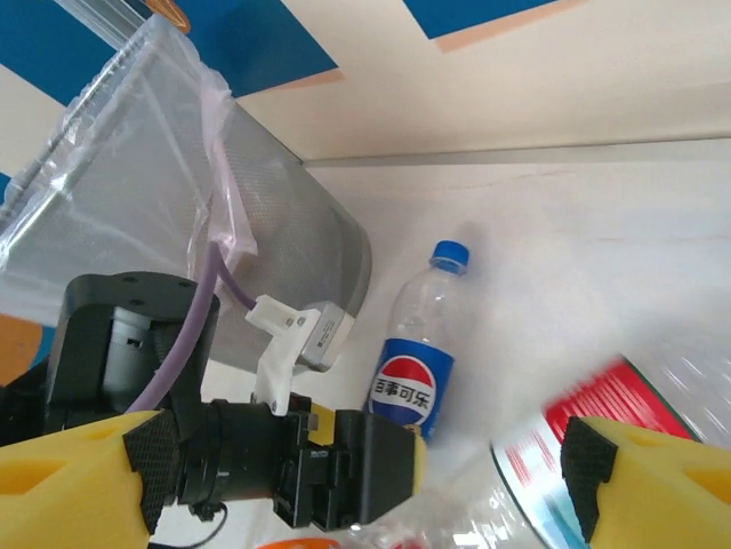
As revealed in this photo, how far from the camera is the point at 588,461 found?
0.085 m

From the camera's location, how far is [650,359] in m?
0.276

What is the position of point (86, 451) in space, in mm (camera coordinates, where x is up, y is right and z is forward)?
(-29, -45, 72)

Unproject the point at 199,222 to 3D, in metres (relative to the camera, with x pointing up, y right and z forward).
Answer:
(0.037, -0.117, 0.319)

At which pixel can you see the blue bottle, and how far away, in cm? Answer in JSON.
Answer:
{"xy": [415, 365], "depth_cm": 32.5}

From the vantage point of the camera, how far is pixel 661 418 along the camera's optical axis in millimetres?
209

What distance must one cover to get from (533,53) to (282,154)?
22.5cm

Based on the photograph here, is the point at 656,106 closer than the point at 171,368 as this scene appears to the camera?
No

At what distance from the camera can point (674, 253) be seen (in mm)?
296

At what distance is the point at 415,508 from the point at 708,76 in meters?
0.357

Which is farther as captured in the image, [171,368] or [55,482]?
[171,368]

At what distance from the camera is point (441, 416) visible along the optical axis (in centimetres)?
34.8

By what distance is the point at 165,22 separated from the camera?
1.106 feet

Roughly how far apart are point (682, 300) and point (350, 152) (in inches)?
18.21

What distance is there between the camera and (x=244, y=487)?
251 millimetres

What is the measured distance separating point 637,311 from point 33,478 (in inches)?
12.68

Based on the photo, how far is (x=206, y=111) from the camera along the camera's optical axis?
317 millimetres

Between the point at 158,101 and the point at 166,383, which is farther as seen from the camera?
the point at 158,101
